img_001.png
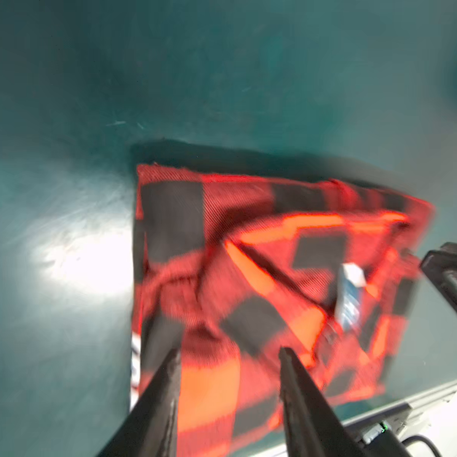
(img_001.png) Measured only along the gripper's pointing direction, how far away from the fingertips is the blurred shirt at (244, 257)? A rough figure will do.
6cm
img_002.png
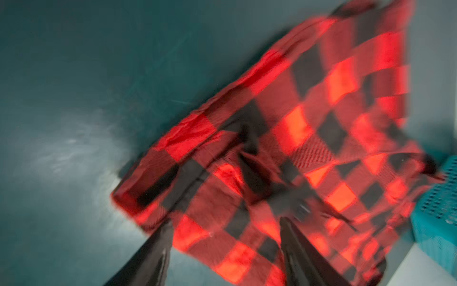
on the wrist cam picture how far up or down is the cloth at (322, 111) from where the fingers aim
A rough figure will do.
4cm up
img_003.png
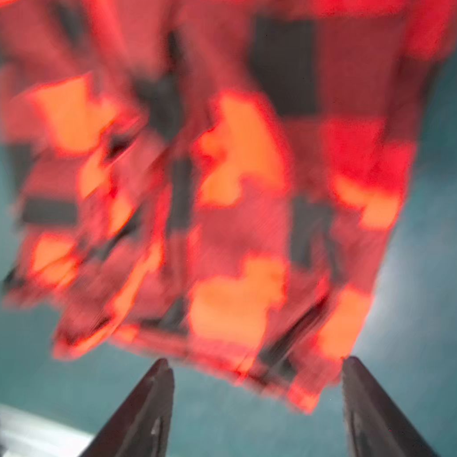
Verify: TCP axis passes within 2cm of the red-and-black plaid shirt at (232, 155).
no
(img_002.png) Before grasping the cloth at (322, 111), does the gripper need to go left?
no
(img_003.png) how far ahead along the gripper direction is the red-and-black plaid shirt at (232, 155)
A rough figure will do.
8cm
